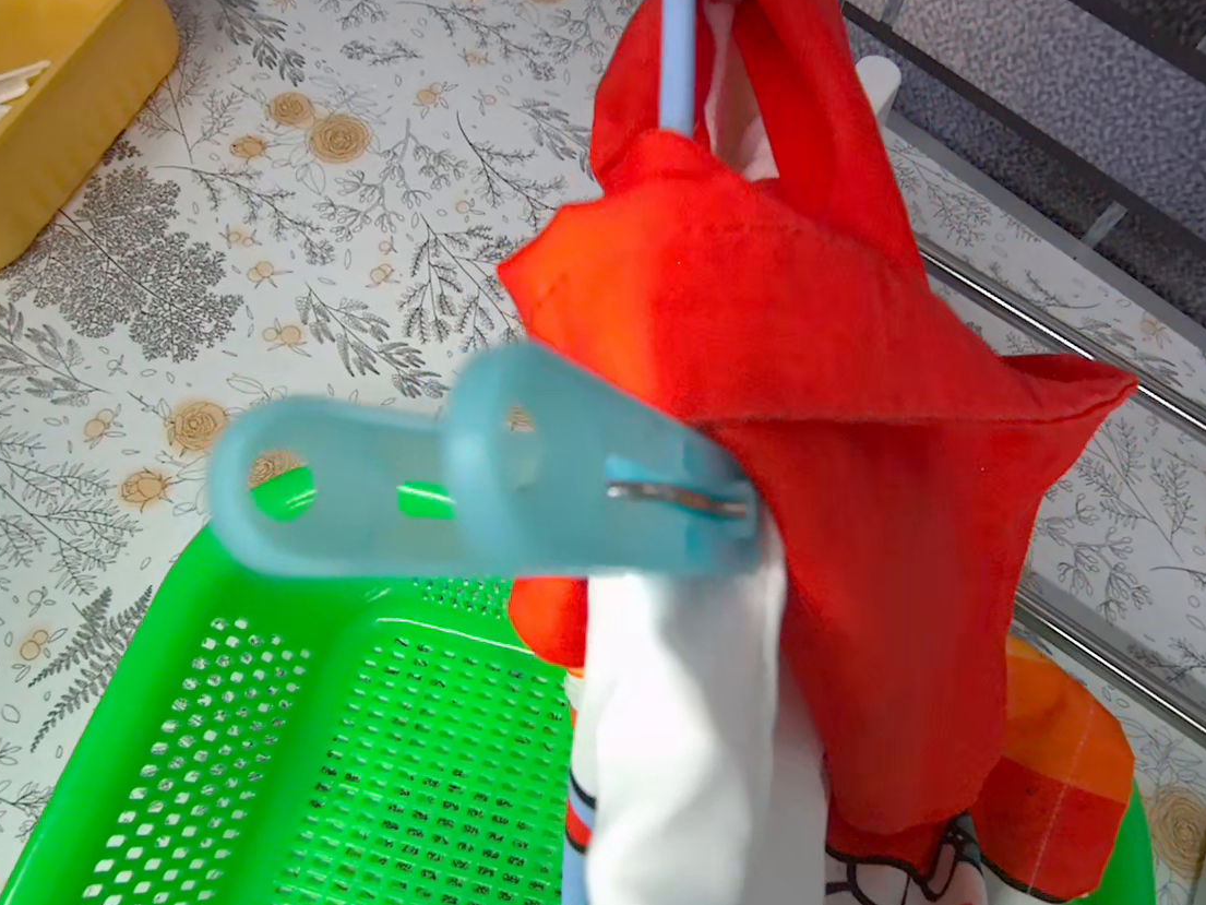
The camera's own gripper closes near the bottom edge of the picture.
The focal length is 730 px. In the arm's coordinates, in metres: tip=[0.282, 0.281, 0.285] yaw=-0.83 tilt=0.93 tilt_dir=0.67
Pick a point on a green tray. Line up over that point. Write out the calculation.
Green tray: pixel (331, 814)
Going straight down, the gripper lands at: (598, 858)
Error right in the image ≈ -0.120 m
Error up in the image ≈ 0.015 m
Image right, in the arm's axes = (cos(yaw), sin(yaw)) = (cos(-0.83), sin(-0.83)) = (0.675, -0.738)
Image up, in the arm's axes = (-sin(yaw), cos(yaw)) = (0.738, 0.675)
Move = error right * image right + error up * image up = -0.120 * (0.675, -0.738) + 0.015 * (0.738, 0.675) = (-0.070, 0.099) m
Target = tip + move = (0.282, 0.281) + (-0.070, 0.099) = (0.212, 0.380) m
Length of the move = sqrt((-0.070)^2 + 0.099^2) = 0.121 m
Lined up to begin with (within 0.02 m)? 0.121 >= 0.02, so no
